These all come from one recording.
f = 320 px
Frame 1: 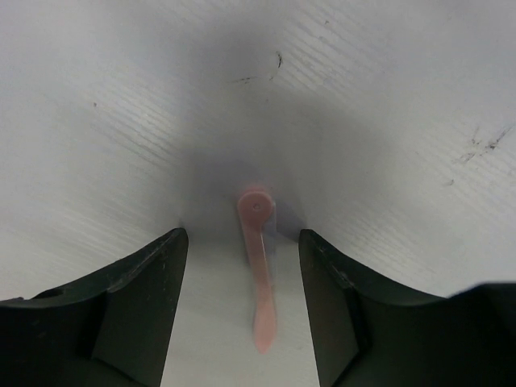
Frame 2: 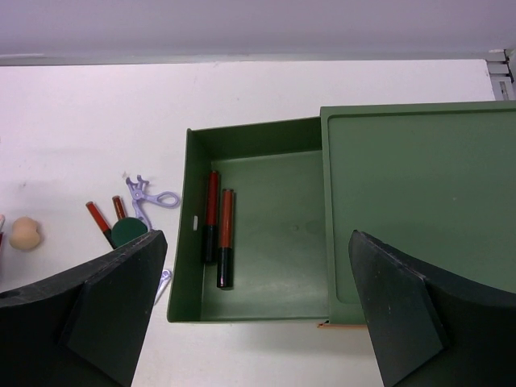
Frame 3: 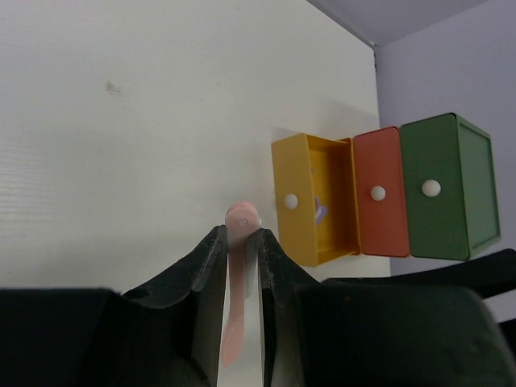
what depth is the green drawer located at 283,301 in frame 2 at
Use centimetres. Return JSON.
{"answer_cm": 29.4}
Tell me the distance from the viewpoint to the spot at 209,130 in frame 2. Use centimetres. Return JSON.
{"answer_cm": 32.3}
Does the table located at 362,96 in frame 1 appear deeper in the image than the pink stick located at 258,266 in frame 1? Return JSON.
{"answer": false}
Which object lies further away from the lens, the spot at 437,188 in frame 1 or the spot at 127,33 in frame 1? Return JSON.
{"answer": "spot at 437,188 in frame 1"}
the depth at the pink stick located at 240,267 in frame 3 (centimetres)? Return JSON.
{"answer_cm": 15.2}
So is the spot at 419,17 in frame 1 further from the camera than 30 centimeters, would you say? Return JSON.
{"answer": false}
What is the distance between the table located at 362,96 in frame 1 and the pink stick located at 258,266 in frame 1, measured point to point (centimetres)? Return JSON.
{"answer_cm": 9.0}
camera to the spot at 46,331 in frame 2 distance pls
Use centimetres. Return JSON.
{"answer_cm": 6.8}
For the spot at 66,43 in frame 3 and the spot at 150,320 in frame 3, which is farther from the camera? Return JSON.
{"answer": "spot at 66,43 in frame 3"}
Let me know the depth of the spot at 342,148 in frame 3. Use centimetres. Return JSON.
{"answer_cm": 52.2}
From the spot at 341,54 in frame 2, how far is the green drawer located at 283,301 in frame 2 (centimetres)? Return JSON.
{"answer_cm": 50.6}
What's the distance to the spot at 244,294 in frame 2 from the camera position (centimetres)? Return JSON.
{"answer_cm": 30.3}
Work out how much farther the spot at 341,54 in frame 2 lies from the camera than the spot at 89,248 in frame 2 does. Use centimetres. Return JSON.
{"answer_cm": 11.5}
